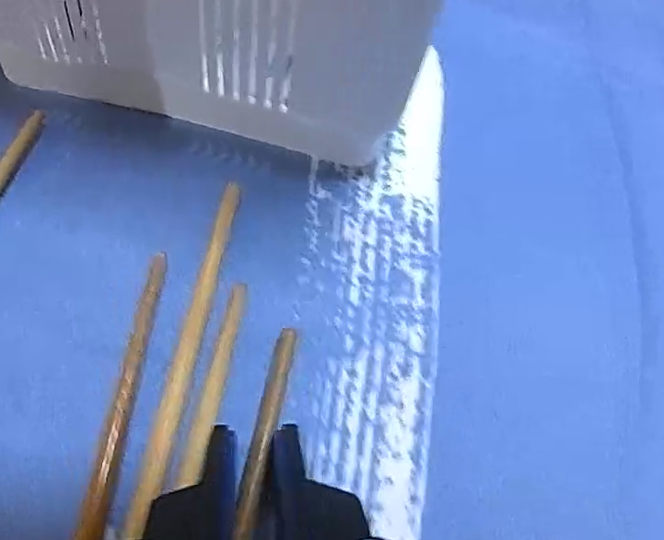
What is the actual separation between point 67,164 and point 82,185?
10mm

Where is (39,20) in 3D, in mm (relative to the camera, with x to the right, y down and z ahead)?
(-81, -74, 136)

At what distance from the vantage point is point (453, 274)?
158 mm

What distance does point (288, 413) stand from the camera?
0.132 metres

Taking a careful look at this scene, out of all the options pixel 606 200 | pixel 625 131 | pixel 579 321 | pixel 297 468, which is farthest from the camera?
pixel 625 131

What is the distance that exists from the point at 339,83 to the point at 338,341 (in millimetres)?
65

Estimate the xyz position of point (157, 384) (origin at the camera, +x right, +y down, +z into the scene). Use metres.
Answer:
(-0.042, 0.028, 0.130)

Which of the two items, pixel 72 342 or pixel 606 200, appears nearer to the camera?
pixel 72 342

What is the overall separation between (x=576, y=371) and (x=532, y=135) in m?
0.085

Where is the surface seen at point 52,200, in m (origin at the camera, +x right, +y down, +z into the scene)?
(-0.080, -0.021, 0.149)

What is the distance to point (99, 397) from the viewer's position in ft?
0.413

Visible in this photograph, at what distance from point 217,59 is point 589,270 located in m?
0.126

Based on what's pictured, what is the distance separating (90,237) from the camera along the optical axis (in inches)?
5.71

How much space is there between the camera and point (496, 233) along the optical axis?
167mm

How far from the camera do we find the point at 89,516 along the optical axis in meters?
0.111

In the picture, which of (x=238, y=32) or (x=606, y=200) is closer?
(x=238, y=32)

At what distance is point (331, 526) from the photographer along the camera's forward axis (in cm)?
9.0

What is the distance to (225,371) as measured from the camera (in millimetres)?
134

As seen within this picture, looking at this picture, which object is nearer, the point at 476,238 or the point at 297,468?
the point at 297,468

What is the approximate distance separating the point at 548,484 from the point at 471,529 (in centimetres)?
2.5

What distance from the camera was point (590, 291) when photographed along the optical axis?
164 millimetres

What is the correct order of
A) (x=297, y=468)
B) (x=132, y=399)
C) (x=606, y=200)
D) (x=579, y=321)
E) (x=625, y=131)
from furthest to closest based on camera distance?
(x=625, y=131), (x=606, y=200), (x=579, y=321), (x=132, y=399), (x=297, y=468)
